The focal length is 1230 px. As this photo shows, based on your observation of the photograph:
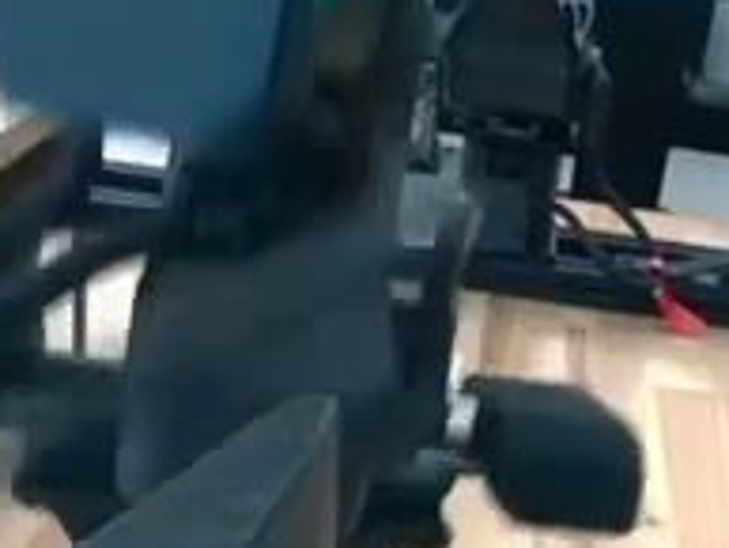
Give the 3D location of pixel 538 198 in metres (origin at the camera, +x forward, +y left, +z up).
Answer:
(0.676, -0.098, 0.042)

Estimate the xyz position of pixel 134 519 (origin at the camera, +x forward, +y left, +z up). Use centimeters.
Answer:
(8.1, 1.5, -1.6)

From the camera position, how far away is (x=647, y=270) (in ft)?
2.225

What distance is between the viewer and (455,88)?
0.629m

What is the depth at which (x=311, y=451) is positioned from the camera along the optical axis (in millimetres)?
93

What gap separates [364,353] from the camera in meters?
0.221

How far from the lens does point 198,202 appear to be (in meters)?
0.230

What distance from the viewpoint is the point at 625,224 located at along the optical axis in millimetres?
749

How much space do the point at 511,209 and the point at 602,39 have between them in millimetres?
330

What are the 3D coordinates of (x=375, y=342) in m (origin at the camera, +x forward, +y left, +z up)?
(0.222, -0.002, -0.012)

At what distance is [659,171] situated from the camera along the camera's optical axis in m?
0.978

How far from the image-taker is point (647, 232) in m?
0.766

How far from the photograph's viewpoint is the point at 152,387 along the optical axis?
22.1 centimetres
